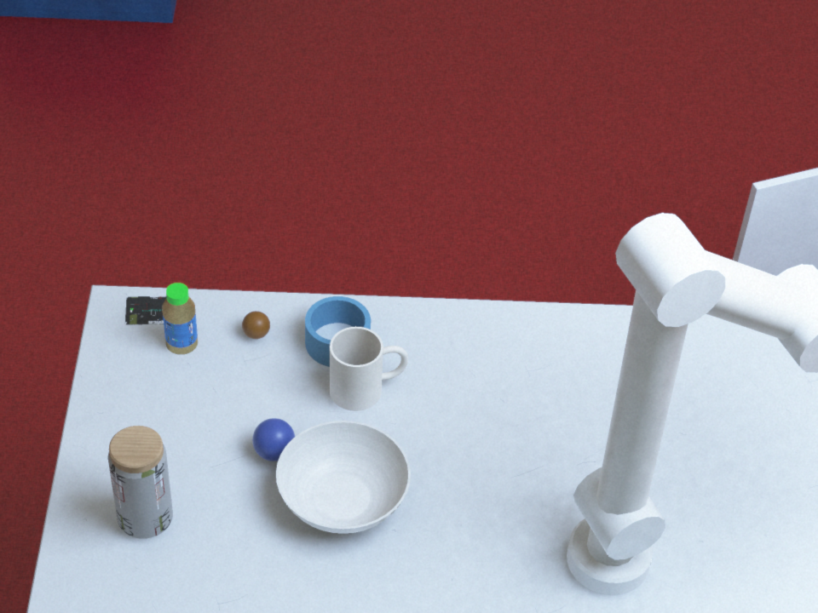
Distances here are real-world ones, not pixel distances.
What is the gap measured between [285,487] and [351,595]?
0.17 m

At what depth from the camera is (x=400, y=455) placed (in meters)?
2.15

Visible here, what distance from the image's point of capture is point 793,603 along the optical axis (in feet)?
6.82

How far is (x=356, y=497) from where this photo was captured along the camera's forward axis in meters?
2.16

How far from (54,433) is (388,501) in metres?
1.19

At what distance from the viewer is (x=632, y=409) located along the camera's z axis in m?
1.84

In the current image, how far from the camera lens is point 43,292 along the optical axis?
338.6cm

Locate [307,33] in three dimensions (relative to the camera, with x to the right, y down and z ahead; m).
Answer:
(-0.245, -0.657, 3.990)

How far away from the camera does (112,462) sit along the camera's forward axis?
2.02 m

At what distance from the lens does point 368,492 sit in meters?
2.16

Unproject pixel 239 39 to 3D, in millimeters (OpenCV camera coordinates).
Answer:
(-406, -639, 3965)

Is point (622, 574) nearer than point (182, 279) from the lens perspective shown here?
Yes

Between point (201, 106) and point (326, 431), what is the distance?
5.808 ft

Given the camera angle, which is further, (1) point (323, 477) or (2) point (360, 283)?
(2) point (360, 283)

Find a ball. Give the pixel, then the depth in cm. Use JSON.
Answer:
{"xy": [256, 324], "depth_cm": 231.3}

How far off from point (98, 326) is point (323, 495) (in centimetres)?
43.7

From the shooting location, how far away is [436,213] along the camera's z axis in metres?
3.59
